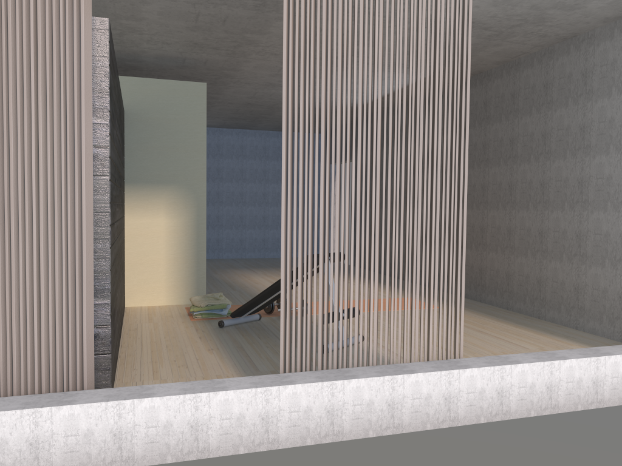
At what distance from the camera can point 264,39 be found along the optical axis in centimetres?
528

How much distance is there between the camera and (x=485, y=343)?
178 inches

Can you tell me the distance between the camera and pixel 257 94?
26.0 feet

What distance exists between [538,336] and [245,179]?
25.8ft

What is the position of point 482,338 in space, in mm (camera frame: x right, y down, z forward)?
(1498, 920, 4702)

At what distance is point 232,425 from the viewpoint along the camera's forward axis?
254 centimetres

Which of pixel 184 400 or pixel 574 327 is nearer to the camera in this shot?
pixel 184 400

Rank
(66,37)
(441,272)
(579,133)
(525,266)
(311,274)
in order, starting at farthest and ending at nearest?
(525,266), (579,133), (441,272), (311,274), (66,37)

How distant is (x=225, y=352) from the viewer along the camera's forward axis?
4149 millimetres

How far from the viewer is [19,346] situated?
8.04ft

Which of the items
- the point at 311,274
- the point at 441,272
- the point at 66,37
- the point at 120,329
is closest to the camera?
the point at 66,37

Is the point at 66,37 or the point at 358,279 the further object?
the point at 358,279

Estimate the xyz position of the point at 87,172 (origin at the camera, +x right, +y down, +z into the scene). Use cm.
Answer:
(-104, -28, 249)

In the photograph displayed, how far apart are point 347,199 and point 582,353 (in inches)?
68.7

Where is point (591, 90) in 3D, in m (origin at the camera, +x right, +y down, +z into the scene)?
(2.56, -1.30, 4.90)

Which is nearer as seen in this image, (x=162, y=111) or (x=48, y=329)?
(x=48, y=329)

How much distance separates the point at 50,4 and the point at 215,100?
6.05 metres

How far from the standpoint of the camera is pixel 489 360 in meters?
3.08

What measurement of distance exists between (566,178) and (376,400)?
3518 millimetres

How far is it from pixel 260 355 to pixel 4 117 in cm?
242

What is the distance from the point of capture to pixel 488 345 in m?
4.45

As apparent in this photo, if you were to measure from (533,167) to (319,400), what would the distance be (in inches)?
159

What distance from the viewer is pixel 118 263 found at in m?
4.15
